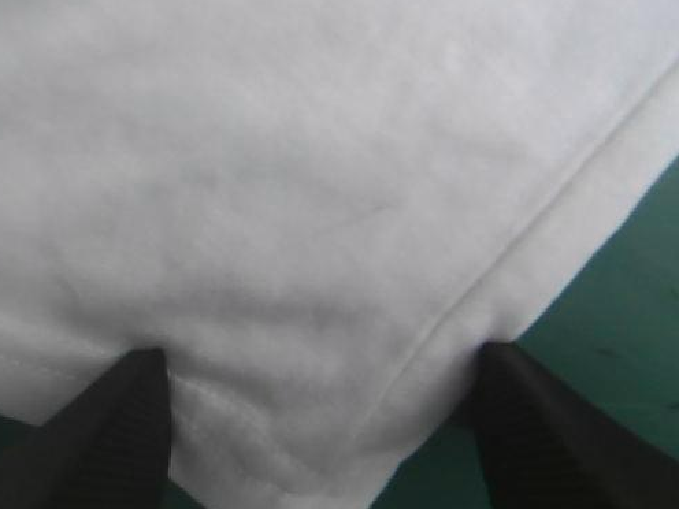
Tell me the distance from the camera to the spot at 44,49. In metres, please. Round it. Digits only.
0.09
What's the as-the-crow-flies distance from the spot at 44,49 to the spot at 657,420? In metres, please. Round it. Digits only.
0.11
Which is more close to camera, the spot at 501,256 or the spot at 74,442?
spot at 74,442
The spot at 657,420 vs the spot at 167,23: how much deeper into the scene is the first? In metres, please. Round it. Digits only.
0.03
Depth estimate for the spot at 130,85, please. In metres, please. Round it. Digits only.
0.09
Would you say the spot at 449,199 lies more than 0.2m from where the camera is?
No
